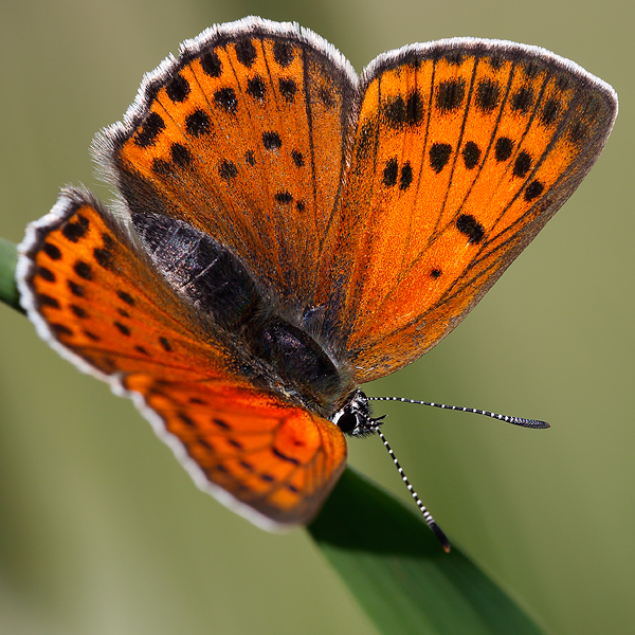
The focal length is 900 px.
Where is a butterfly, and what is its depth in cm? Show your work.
Pixel: (301, 238)
Edge pixels: (93, 374), (567, 60)
Size in pixels = sqrt((567 - 93)^2 + (374 - 60)^2) = 569 px
Real size ≈ 2.3 cm
Distance = focal length * real size / size in pixels = 900 * 2.3 / 569 = 3.6 cm
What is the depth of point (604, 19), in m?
0.048
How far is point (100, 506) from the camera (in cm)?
4.2
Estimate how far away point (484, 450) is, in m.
0.042
